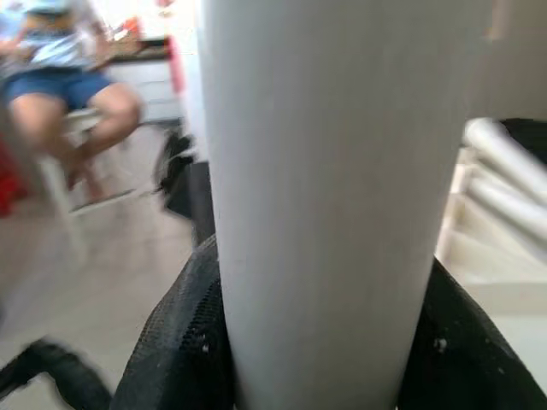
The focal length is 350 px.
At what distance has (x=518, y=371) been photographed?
0.181ft

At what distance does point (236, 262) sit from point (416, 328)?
1.35 inches

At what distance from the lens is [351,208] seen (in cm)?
5.1

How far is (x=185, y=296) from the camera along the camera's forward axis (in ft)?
0.20

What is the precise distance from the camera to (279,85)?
0.05 metres

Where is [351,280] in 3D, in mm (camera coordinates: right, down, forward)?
(12, 12, 52)

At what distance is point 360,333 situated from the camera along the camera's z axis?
0.05 metres

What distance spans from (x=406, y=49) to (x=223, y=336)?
0.172 ft

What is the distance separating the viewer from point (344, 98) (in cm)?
4.6

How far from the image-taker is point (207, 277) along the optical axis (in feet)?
0.21

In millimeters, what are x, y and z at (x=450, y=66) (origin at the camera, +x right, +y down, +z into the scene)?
(24, -19, 47)

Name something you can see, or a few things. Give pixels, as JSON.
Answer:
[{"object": "seated person", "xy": [69, 85]}]

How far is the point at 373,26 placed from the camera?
43 mm

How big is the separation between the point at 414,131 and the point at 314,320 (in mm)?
32

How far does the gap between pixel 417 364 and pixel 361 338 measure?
0.58 inches
